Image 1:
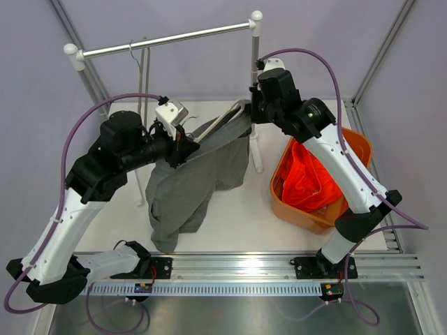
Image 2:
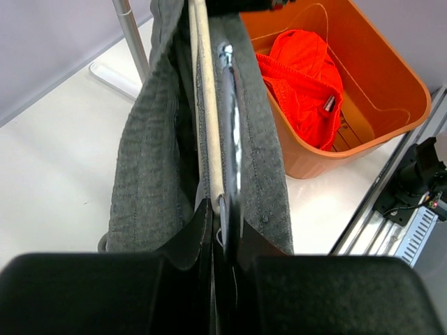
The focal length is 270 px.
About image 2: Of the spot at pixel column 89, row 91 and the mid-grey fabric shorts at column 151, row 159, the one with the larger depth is the spot at pixel column 89, row 91.
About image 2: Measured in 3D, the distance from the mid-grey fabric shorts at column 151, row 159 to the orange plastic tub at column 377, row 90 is 55.1 cm.
